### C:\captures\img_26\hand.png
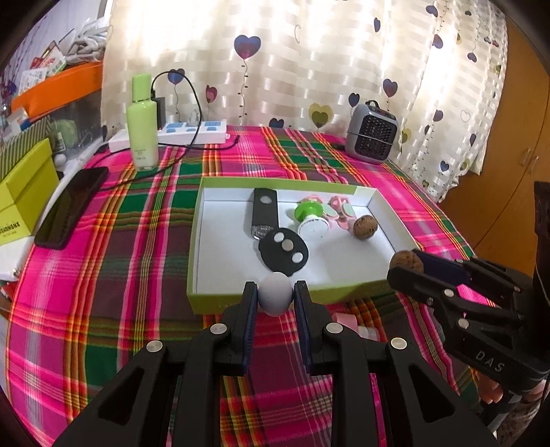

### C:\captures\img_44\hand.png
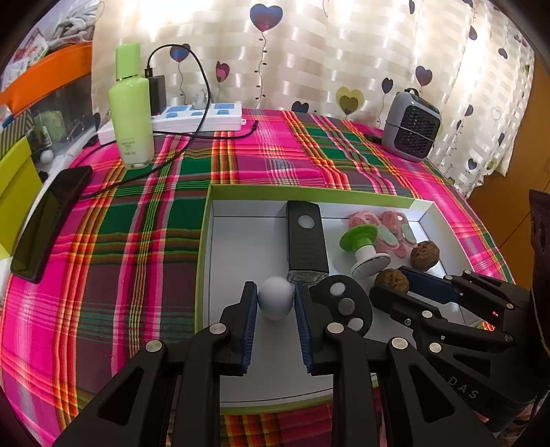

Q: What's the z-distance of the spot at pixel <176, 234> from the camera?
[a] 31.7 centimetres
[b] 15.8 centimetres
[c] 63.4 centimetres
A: [b]
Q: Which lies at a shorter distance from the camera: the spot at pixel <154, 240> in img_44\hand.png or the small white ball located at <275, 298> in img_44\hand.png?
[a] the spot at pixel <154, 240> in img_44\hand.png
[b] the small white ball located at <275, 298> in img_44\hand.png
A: [b]
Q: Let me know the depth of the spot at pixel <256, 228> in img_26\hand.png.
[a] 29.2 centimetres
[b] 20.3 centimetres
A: [b]
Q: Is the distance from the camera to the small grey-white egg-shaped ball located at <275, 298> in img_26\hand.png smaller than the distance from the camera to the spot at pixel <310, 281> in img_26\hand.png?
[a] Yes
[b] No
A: [a]
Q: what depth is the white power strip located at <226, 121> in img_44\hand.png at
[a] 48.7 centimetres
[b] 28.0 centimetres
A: [b]
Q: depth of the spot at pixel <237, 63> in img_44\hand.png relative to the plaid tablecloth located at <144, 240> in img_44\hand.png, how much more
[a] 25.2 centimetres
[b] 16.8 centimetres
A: [b]
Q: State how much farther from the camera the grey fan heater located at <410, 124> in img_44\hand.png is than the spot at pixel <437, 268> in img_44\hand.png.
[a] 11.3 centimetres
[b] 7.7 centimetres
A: [a]
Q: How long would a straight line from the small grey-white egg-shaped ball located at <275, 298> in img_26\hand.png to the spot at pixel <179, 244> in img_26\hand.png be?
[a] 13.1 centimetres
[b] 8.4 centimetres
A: [a]
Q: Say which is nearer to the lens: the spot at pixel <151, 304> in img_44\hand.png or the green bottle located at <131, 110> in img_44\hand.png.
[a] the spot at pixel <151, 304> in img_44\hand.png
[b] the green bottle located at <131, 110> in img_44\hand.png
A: [a]
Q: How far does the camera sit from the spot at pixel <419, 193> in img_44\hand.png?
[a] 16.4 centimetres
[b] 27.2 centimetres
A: [b]
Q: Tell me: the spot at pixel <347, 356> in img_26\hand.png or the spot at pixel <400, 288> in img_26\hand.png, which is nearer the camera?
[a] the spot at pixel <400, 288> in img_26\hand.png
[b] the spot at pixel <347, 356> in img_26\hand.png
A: [b]
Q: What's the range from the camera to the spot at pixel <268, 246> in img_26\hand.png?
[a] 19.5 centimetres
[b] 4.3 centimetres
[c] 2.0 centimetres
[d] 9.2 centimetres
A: [a]
